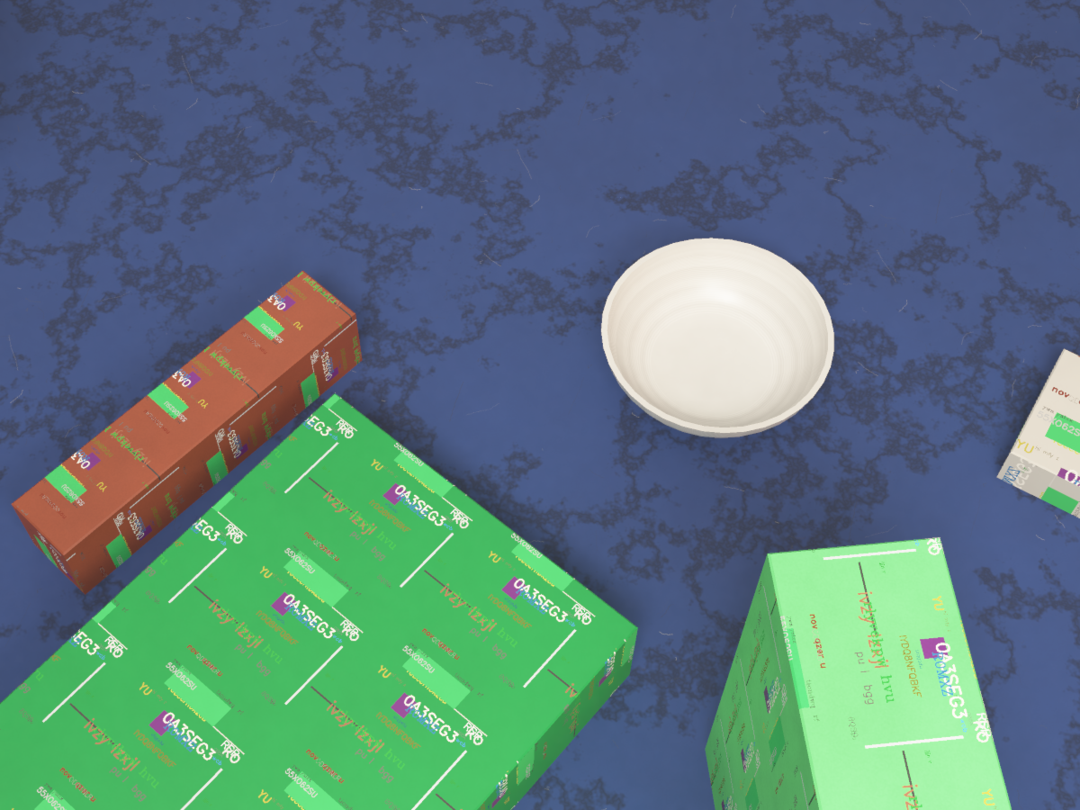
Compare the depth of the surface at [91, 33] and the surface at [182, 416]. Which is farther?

the surface at [91, 33]

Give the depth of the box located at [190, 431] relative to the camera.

76.1 centimetres

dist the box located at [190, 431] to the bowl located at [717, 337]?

27.5 centimetres

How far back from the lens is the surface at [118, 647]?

69.2 centimetres

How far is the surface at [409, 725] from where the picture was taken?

67.6 centimetres

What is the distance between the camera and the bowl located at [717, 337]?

84.2 centimetres

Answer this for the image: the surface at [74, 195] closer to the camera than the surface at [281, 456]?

no

